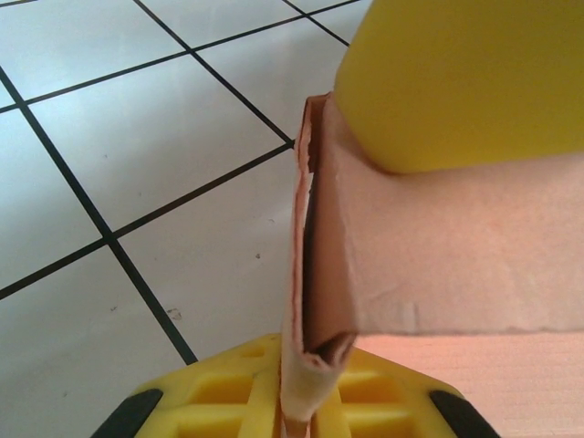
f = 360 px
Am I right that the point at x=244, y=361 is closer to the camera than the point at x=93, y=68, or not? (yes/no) yes
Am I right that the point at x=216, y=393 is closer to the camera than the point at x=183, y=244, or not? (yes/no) yes
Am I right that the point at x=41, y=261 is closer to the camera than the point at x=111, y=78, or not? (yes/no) yes
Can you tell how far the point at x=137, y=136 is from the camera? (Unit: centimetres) It's about 18.2 centimeters away.
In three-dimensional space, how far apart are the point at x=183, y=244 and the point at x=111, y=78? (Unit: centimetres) Looks like 12.0 centimeters.
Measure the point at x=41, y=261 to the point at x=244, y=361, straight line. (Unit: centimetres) About 10.9 centimeters.
